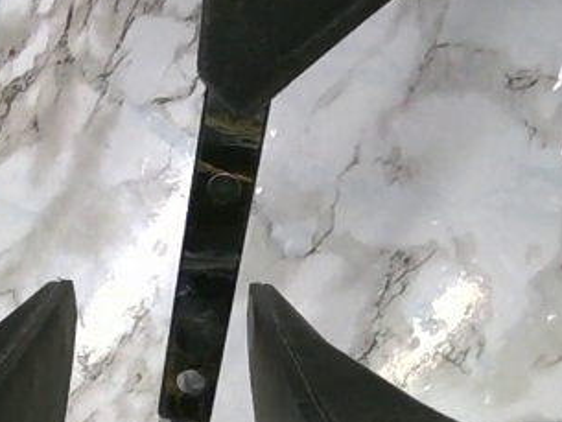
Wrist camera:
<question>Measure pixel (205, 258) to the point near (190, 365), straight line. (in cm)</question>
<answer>The distance separating pixel (205, 258) and the point near (190, 365) is roughly 2.6 centimetres.</answer>
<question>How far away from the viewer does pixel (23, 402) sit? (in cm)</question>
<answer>Pixel (23, 402) has a depth from the camera of 9.4 centimetres.</answer>
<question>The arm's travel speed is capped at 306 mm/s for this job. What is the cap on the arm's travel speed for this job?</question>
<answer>The arm's travel speed is capped at 306 mm/s.</answer>
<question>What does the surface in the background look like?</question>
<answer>It is a shiny white and grey surface with a marble-like pattern of dark veins.</answer>
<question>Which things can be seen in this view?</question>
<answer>In view are a long dark glossy strip with round marks on it, a black part at the top, two dark gripper fingers at the bottom, and a marbled surface.</answer>
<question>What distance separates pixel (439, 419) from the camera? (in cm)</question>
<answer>Seen from the camera, pixel (439, 419) lies at a depth of 8.5 centimetres.</answer>
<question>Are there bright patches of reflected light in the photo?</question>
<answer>Yes, there are bright patches of reflected light.</answer>
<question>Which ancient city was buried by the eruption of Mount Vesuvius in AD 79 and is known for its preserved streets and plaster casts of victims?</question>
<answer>Pompeii</answer>
